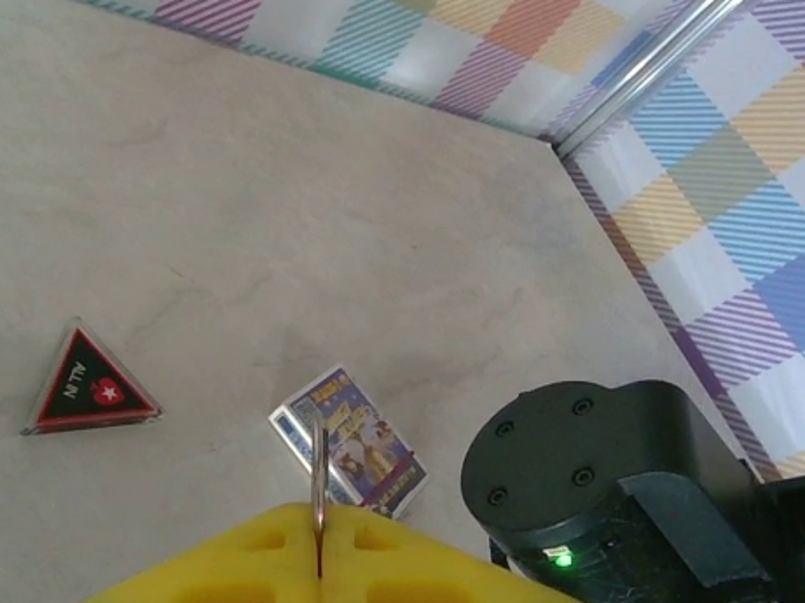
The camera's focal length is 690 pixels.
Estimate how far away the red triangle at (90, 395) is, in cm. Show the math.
True size ≈ 5.1 cm
Opposite edges: (49, 376), (144, 420)
Size in the image = √((144 − 49)² + (420 − 376)²) = 105 px
Depth = focal length × true size ÷ size in the image = 690 × 5.1 ÷ 105 = 33.5 cm
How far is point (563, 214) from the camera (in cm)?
79.4
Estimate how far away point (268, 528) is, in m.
0.083
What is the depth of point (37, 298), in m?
0.359
